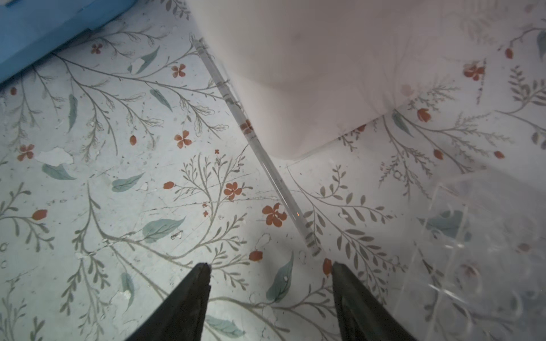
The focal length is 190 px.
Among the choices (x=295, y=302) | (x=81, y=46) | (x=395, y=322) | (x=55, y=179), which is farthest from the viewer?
(x=81, y=46)

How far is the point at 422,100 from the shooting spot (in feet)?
0.513

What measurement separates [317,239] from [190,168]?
108 mm

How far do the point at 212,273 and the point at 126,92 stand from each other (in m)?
0.161

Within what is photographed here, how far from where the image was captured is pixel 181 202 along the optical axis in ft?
0.473

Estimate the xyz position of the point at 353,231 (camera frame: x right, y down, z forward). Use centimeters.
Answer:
(5.8, 4.3, 13.5)

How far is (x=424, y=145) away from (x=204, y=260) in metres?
0.183

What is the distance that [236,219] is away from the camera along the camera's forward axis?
5.51 inches

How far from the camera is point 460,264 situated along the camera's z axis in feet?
0.417

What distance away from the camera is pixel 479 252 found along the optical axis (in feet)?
0.421

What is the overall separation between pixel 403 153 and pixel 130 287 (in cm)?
21.8

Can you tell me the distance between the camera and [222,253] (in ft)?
0.442

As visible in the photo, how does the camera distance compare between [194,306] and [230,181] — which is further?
[230,181]

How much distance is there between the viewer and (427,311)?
12.2cm

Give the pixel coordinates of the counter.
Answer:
(118, 177)

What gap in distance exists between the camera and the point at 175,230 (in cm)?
14.0

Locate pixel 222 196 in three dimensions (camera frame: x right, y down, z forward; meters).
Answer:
(-0.037, 0.022, 0.144)

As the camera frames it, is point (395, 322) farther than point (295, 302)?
No
